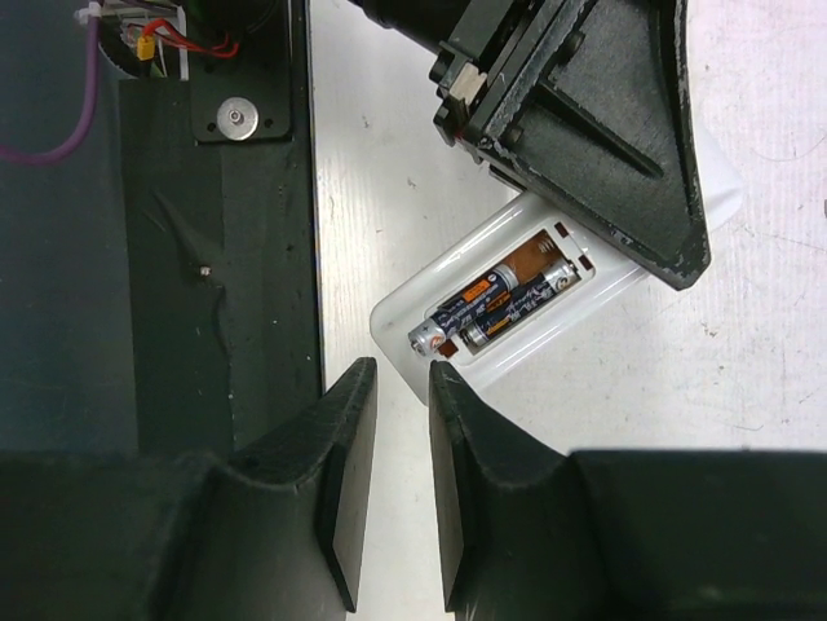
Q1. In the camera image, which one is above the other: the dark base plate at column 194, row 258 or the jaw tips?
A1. the dark base plate at column 194, row 258

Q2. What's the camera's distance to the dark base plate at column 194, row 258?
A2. 13.9 in

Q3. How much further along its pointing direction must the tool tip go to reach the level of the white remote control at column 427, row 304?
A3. 1.5 in

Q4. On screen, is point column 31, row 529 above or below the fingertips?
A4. below

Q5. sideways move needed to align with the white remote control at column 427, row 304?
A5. 0.3 in to the right

